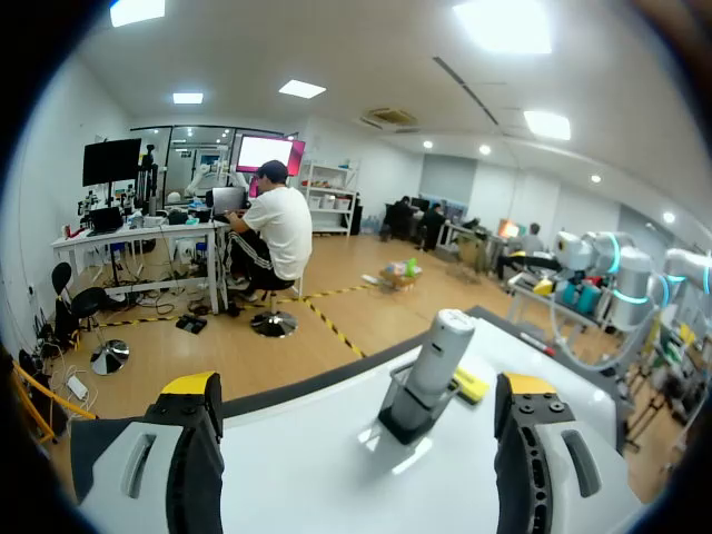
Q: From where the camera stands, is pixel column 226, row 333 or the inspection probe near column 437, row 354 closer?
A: the inspection probe near column 437, row 354
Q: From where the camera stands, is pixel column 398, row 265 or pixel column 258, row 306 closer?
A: pixel column 258, row 306
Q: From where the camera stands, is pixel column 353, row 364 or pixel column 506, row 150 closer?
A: pixel column 353, row 364
